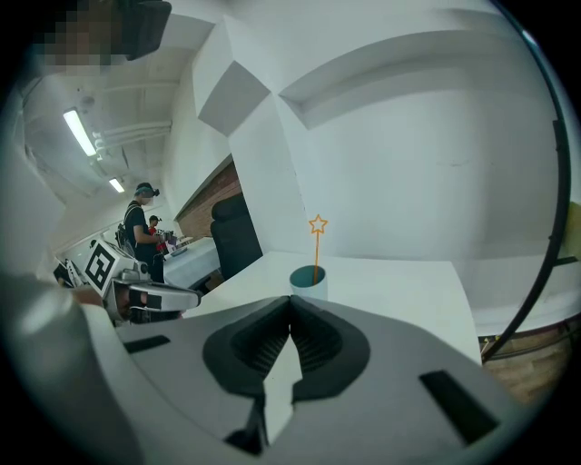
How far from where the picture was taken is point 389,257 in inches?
21.68

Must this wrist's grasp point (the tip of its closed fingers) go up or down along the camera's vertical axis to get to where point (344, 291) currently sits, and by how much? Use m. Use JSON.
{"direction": "down", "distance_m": 0.115}

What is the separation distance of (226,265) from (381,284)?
105.7 cm

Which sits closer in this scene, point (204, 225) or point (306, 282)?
point (306, 282)

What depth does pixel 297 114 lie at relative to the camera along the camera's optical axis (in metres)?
0.518

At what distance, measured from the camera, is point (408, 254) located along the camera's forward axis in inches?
19.40

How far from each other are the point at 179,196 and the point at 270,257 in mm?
2560

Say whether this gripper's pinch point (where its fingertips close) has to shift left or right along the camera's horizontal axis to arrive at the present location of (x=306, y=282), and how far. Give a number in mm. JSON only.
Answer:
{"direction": "right", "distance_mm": 43}

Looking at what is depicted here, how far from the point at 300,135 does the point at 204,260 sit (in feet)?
4.064

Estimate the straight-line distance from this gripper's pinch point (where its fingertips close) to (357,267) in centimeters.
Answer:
40.0

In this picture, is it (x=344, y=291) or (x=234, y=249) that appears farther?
(x=234, y=249)

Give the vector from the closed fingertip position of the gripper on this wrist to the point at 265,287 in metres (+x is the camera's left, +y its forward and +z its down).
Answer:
(0.083, 0.356, 0.149)

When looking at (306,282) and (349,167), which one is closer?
(306,282)

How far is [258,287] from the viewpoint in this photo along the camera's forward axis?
0.470 m

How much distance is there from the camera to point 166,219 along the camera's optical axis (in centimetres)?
353.3

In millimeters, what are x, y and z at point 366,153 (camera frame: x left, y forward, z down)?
(-301, 465, -309)

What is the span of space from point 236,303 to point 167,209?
5020 millimetres

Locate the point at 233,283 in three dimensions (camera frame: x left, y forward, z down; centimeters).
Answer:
(23.3, 51.8, 21.8)

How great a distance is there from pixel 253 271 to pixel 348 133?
0.719 meters

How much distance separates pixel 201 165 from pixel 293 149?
1.103m

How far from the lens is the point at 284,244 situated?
693 millimetres

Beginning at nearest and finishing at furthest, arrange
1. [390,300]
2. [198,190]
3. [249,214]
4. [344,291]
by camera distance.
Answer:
[390,300] < [344,291] < [249,214] < [198,190]

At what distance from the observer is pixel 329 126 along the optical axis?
50.6 cm

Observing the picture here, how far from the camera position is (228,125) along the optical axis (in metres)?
0.589

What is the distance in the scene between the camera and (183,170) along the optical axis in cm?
150.6

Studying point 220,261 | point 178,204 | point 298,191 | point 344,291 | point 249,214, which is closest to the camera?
point 344,291

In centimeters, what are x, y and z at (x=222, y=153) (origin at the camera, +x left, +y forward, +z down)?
(48.3, 84.5, -54.5)
